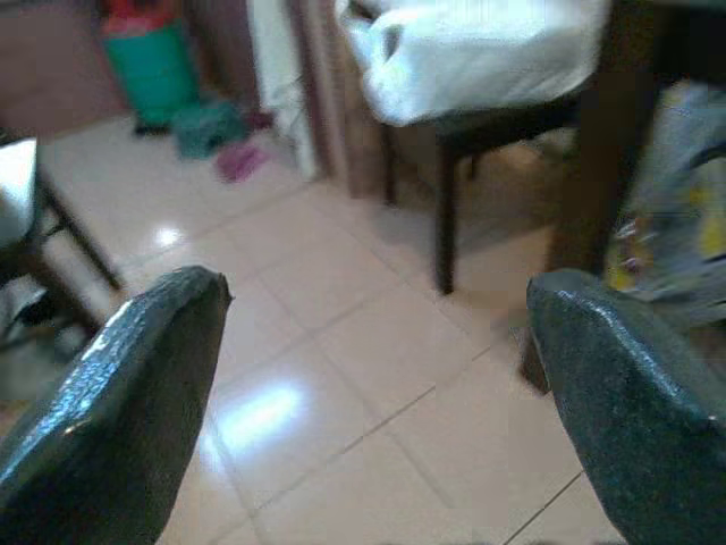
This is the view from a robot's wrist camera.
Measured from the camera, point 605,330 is 2.8 inches away.
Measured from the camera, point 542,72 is 30.4 inches away.
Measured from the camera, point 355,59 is 42.8 inches away.
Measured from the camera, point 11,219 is 30.1 inches away.
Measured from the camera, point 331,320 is 39.7 inches away.
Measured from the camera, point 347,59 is 42.5 inches away.
